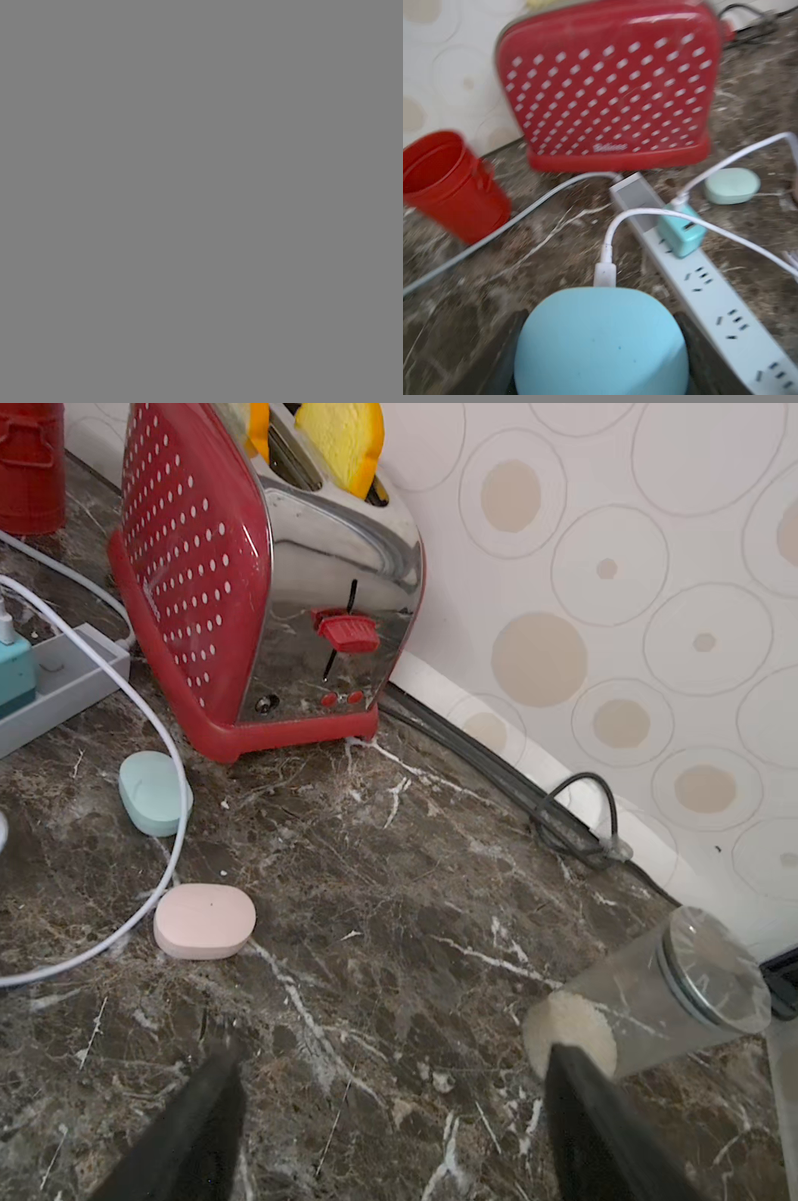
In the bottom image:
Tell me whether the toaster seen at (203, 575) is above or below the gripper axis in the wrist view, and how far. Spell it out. Up six centimetres.
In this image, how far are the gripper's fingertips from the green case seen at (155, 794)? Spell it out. Thirty centimetres.
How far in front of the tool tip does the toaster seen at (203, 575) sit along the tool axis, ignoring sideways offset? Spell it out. Thirty centimetres.
